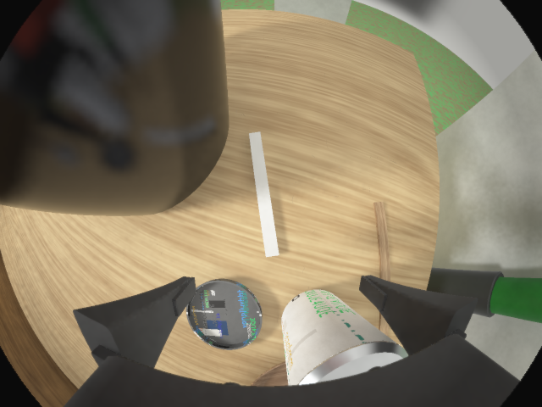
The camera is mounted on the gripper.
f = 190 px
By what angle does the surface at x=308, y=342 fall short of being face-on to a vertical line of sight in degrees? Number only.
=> 90
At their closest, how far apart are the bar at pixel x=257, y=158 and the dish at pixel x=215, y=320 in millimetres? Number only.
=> 37
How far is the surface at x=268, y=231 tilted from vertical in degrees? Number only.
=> 90
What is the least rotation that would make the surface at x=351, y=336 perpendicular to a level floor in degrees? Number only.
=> 0
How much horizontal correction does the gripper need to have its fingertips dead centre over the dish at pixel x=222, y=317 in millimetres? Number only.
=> 73
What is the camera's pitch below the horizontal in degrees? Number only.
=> 78
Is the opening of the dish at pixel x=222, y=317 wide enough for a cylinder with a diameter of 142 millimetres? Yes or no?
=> no
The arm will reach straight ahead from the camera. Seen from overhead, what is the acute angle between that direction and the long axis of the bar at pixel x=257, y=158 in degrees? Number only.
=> 6
